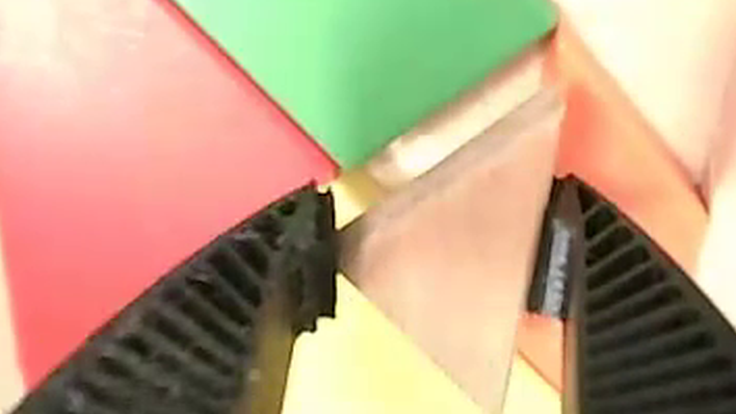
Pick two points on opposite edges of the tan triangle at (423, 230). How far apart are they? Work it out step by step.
Actual size ≈ 2.2 cm
Opposite edges: (363, 218), (534, 253)
Size in pixels = √((534 − 363)² + (253 − 218)²) = 175 px
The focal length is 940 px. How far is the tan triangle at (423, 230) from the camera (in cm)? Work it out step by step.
Distance from the camera = focal length × actual size ÷ size in pixels = 940 × 2.2 ÷ 175 = 11.8 cm
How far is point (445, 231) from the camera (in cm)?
11.7
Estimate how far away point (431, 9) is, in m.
0.125
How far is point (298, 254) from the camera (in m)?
0.113
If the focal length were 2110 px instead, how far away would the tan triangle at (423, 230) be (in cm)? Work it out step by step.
Distance from the camera = focal length × actual size ÷ size in pixels = 2110 × 2.2 ÷ 175 = 26.5 cm
